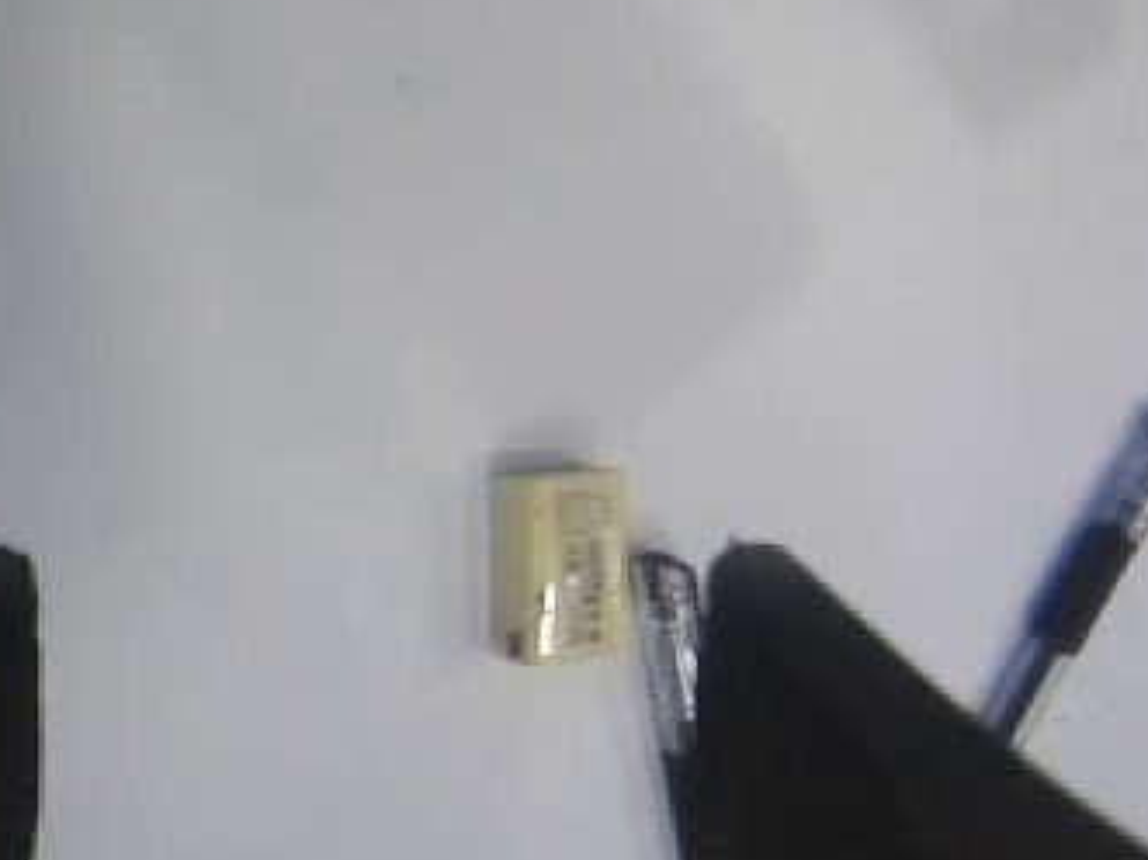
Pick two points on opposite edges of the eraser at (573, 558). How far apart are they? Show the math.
Physical span ≈ 2.6 cm
Edge pixels: (487, 558), (629, 558)
Span in the image = 629 - 487 = 142 px
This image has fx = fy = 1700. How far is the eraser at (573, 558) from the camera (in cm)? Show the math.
Depth = focal length × physical span / span in the image = 1700 × 2.6 / 142 = 31.1 cm
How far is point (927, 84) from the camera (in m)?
0.370
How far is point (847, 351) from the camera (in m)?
0.354
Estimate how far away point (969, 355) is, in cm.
37.4
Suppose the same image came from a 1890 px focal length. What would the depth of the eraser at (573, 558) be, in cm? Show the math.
Depth = focal length × physical span / span in the image = 1890 × 2.6 / 142 = 34.6 cm
